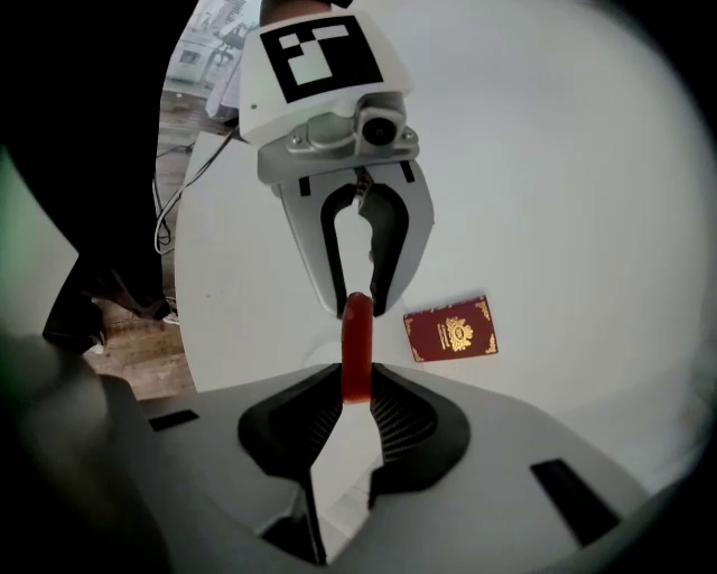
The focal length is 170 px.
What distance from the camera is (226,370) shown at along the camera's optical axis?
17.5 centimetres

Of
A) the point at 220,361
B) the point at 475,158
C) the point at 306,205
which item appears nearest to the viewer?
the point at 306,205

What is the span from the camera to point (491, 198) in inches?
15.24

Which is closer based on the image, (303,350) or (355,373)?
(355,373)

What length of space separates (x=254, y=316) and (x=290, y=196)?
20.8 cm

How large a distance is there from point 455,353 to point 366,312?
50.0 cm

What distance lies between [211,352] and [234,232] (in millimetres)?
183

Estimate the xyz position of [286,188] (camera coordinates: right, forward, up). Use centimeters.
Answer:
(-4.2, 8.5, 5.3)

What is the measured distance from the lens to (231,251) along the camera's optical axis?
22.1 cm

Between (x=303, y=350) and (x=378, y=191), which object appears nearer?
(x=378, y=191)

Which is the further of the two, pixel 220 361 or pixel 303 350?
pixel 303 350

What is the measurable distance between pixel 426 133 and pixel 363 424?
0.887m

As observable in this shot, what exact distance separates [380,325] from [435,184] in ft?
1.587

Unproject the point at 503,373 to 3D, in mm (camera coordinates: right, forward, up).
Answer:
(455, 396, -289)

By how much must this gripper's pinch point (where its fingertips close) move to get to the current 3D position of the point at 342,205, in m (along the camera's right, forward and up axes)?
(-0.005, 0.002, 0.105)

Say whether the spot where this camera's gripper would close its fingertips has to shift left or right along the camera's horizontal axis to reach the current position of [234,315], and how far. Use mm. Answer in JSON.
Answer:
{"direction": "left", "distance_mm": 168}

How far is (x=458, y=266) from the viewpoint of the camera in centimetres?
47.5

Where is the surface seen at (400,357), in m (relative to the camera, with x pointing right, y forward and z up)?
(0.126, 0.484, -0.229)

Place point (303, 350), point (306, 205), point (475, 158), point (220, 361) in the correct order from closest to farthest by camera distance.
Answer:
point (306, 205) → point (220, 361) → point (303, 350) → point (475, 158)

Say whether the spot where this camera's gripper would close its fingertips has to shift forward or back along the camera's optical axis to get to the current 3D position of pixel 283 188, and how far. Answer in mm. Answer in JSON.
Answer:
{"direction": "back", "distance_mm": 22}

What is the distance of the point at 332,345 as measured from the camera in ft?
1.031

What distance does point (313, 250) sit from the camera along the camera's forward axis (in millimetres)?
91

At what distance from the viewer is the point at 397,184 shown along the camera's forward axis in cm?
9.6

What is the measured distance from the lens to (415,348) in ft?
1.753

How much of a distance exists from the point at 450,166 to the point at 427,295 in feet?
1.426

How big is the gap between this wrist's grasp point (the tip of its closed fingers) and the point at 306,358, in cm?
19.8

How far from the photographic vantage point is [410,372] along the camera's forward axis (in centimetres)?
9.3
